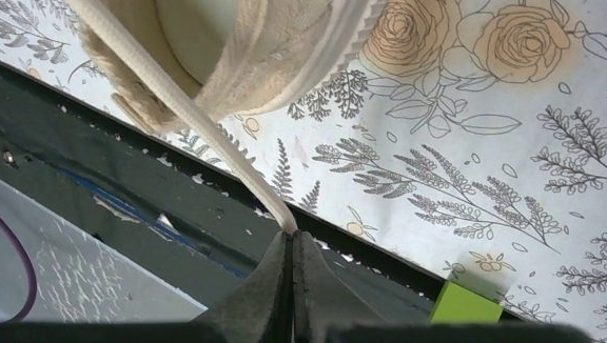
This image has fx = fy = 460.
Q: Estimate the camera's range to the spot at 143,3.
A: 15.7 cm
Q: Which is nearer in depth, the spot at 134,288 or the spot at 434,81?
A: The spot at 434,81
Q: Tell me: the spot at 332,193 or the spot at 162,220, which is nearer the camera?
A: The spot at 332,193
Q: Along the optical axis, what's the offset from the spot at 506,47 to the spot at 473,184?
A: 3.2 cm
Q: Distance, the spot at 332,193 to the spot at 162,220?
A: 14.1 cm
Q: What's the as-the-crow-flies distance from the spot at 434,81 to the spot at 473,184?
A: 4.6 cm
